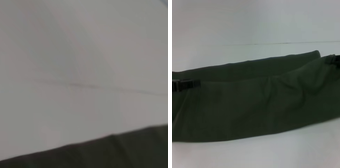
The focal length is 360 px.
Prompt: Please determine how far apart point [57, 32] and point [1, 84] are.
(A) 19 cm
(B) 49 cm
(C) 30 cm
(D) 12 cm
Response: A

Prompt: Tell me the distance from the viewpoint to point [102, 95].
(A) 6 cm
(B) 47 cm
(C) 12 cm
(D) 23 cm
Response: B

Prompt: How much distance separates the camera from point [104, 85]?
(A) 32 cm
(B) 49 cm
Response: B

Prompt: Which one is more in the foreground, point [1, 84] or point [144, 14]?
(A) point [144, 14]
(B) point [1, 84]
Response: B

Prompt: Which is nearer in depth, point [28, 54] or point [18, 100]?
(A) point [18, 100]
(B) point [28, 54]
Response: A

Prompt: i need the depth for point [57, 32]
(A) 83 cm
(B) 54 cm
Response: B

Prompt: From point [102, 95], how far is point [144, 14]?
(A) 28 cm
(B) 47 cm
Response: B

